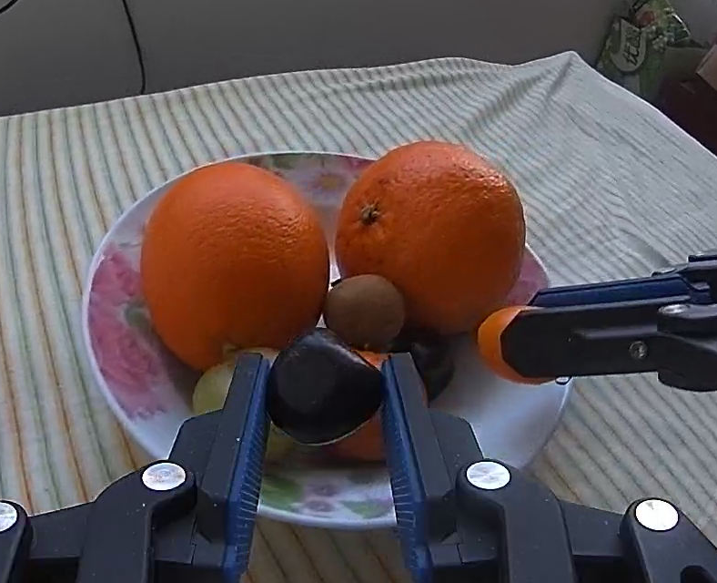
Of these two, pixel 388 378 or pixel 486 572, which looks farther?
pixel 388 378

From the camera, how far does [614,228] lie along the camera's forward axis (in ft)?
1.010

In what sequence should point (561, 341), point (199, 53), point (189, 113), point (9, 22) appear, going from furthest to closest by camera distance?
point (199, 53) → point (9, 22) → point (189, 113) → point (561, 341)

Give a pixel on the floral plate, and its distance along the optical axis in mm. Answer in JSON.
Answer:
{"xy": [118, 340], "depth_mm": 166}

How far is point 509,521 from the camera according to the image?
0.072 m

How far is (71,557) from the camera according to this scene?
64 mm

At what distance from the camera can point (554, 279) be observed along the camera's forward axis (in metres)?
0.266

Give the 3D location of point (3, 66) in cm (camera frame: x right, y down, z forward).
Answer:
(-32.9, -20.0, 40.8)

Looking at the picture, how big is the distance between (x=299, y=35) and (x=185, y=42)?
5.06 inches

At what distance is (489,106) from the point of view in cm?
38.1

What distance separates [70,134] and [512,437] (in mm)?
275

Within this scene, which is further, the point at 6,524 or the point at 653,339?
the point at 653,339

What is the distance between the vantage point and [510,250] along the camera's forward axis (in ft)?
0.625

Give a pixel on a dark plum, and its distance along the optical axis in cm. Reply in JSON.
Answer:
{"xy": [322, 388], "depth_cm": 10.9}

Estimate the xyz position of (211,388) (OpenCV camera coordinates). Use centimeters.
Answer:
(-3.9, 2.7, 14.5)

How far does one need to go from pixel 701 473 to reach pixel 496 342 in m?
0.134

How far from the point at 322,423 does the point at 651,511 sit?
0.064 metres

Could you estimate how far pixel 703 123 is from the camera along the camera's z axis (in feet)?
2.366

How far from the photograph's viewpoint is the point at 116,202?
0.248 m
